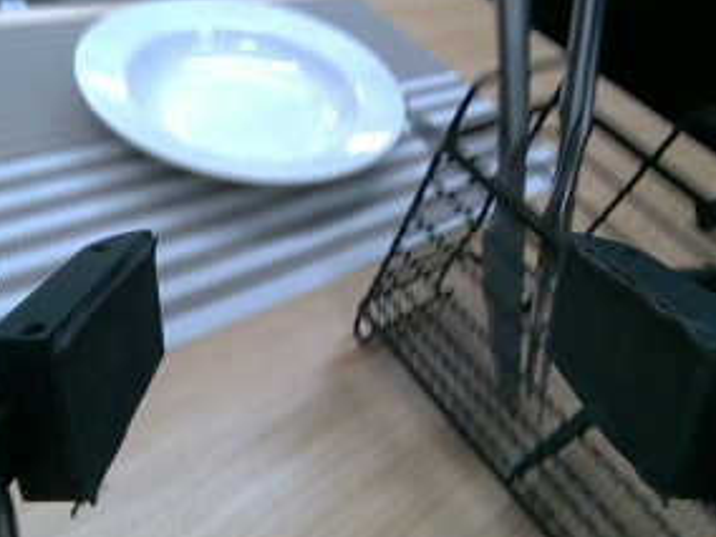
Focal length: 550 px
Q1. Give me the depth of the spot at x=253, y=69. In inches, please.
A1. About 15.9 in.

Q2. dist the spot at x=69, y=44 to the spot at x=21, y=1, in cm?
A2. 145.2 cm

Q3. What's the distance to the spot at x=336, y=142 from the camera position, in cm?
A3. The camera is 35.5 cm from the spot at x=336, y=142.

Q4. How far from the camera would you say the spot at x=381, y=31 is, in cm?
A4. Approximately 52.1 cm.

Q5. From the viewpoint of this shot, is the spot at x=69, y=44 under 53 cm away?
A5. Yes.

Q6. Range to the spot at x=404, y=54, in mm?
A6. Close to 502 mm.

